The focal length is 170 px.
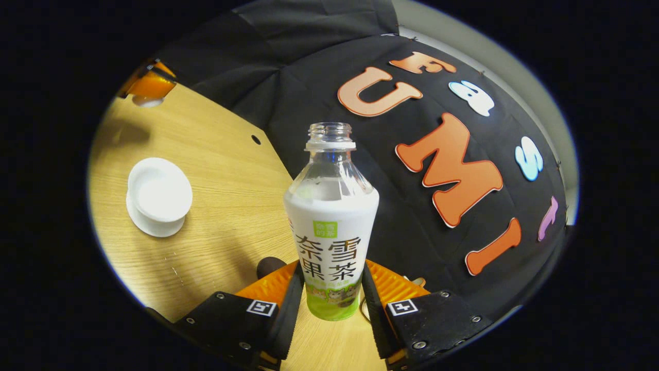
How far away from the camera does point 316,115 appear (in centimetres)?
61.5

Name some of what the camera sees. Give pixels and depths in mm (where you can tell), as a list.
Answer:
- bottle (330,226): 81 mm
- teacup (159,193)

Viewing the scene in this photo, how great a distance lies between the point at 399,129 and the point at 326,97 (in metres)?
0.348

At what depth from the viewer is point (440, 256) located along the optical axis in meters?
0.436

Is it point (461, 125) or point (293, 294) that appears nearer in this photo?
point (293, 294)

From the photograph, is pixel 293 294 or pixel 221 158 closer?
pixel 293 294

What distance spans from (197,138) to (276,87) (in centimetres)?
55.3

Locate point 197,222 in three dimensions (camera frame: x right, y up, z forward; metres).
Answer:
(-0.225, -0.063, 0.202)

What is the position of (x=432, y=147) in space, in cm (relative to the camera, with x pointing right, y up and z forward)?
(34.6, 16.5, 47.4)

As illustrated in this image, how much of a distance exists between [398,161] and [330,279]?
502 mm

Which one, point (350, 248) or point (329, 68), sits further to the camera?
point (329, 68)

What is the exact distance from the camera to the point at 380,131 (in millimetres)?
534

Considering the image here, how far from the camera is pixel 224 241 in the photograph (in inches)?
9.05

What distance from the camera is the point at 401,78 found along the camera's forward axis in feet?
1.703

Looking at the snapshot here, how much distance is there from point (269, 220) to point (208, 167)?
212 millimetres

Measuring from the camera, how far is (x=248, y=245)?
0.894 ft

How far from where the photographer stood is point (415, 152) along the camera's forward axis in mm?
492

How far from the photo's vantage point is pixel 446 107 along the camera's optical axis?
457 mm
